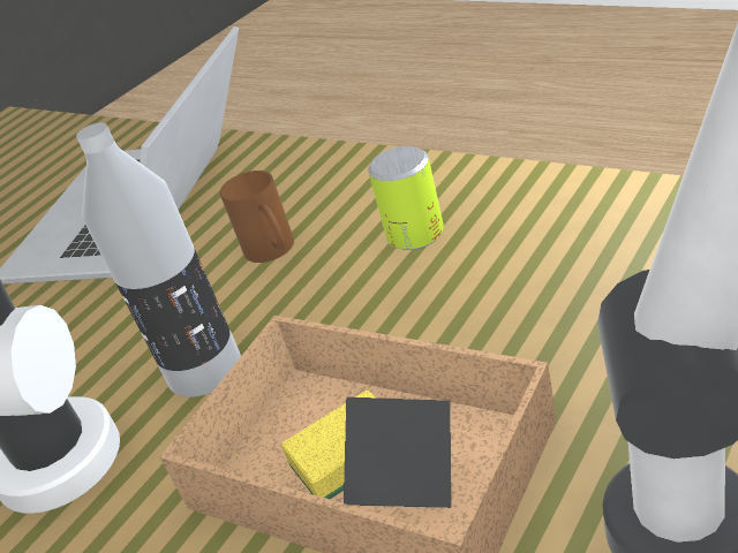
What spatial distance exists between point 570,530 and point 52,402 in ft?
1.610

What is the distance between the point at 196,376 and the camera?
0.960m

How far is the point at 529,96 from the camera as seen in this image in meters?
2.737

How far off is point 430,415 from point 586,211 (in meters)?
0.408

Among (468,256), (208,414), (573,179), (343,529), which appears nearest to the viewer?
(343,529)

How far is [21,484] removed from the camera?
34.65 inches

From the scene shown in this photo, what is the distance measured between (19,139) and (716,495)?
4.745ft

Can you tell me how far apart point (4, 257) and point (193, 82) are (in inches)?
16.41

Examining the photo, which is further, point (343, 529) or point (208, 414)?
point (208, 414)

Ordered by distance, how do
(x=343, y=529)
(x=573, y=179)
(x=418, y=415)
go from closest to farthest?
(x=343, y=529), (x=418, y=415), (x=573, y=179)

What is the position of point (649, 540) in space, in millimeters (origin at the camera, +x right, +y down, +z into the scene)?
(212, 200, 671)

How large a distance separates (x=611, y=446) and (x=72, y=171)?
107.6 centimetres

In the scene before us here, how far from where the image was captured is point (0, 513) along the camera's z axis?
35.63 inches

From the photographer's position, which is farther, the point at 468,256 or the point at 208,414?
the point at 468,256

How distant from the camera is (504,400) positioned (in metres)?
0.837

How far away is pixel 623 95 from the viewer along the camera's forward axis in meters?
2.609

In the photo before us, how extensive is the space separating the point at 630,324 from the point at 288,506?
13.10 inches

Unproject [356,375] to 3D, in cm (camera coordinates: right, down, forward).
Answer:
(-1.3, 10.2, 92.2)

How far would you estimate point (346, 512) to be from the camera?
0.708m

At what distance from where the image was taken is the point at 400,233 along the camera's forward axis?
1084mm

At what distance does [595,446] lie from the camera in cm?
79.7

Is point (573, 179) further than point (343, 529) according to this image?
Yes

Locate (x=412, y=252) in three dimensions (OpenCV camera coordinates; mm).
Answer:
(53, -29, 1096)
